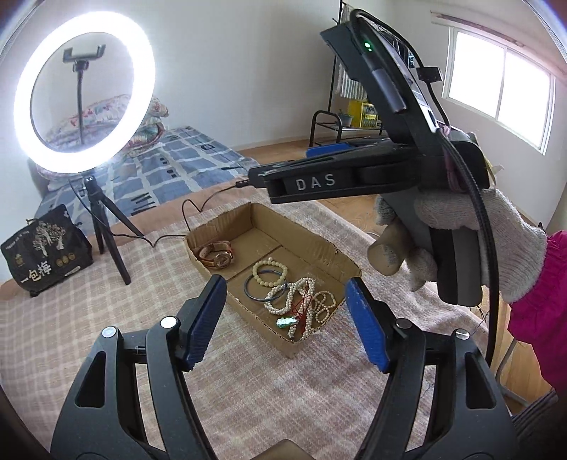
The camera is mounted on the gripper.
Query: Estimate depth: the spot at 185,131.
[1] 5.77 m
[2] 1.21 m
[3] 12.64 m
[4] 2.64 m
Result: [2] 1.21 m
Query: Where along the depth axis is the spot at 313,73, counting from the camera?
[1] 1.75 m
[2] 3.02 m
[3] 1.02 m
[4] 0.59 m
Result: [1] 1.75 m
Query: need distance the spot at 185,131 to the spot at 191,154
[1] 2.21 m
[2] 1.05 m
[3] 0.50 m
Result: [3] 0.50 m
Query: What distance separates the spot at 350,41 from the camera?
[1] 0.08 m
[2] 0.17 m
[3] 0.36 m
Result: [1] 0.08 m
Query: quick check: the spot at 408,156 or the spot at 191,154 closer to cam?
[1] the spot at 408,156
[2] the spot at 191,154
Result: [1] the spot at 408,156
